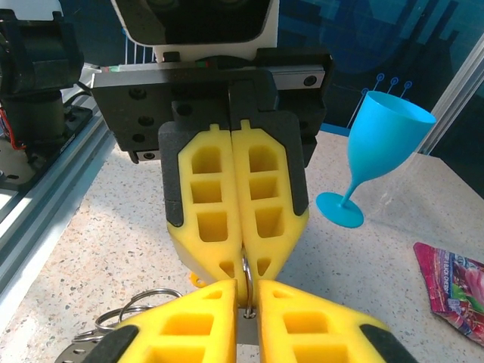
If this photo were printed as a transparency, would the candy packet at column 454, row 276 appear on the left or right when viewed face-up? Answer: right
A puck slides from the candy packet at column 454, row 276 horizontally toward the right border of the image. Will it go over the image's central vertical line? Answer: no
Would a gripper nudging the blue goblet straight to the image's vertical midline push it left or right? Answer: left
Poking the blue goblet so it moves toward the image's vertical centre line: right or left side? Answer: right
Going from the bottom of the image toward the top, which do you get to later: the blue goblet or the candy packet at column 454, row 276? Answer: the blue goblet
